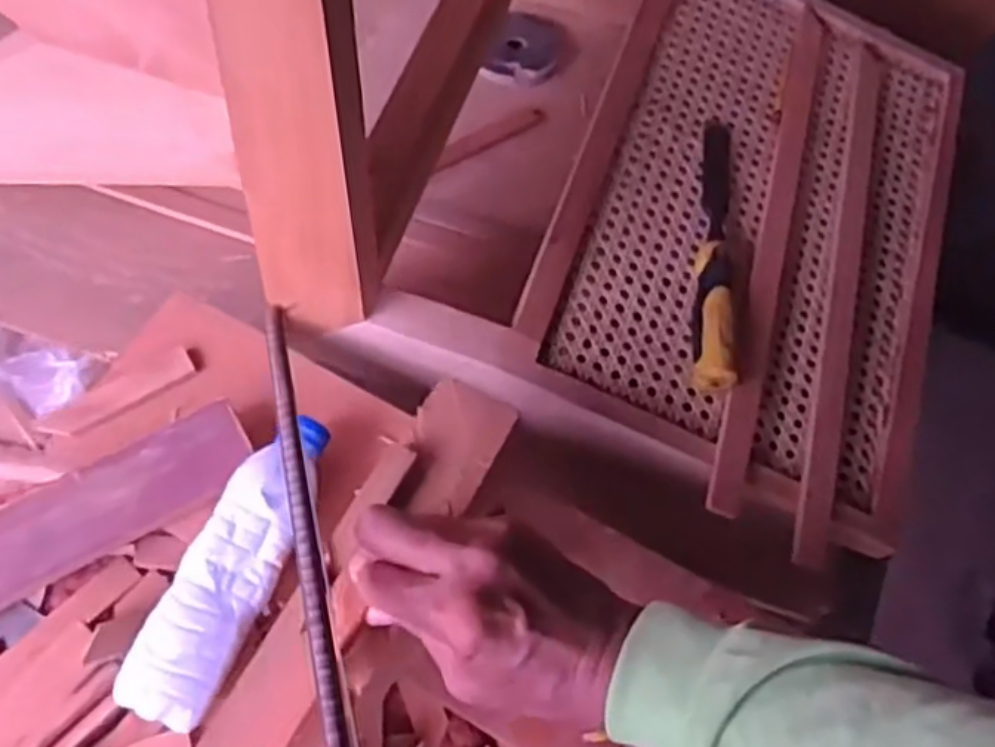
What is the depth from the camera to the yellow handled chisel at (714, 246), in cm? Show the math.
Edges: (714, 118), (714, 392)
Physical size across the view ≈ 20.0 cm
Size in pixels = 392 − 118 = 274 px
Focal length ≈ 890 px
Depth = focal length × physical size ÷ size in pixels = 890 × 20.0 ÷ 274 = 65.0 cm
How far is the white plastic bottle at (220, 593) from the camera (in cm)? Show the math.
Edges: (315, 421), (145, 721)
Physical size across the view ≈ 21.2 cm
Size in pixels = √((315 − 145)² + (721 − 421)²) = 345 px
Depth = focal length × physical size ÷ size in pixels = 890 × 21.2 ÷ 345 = 54.7 cm
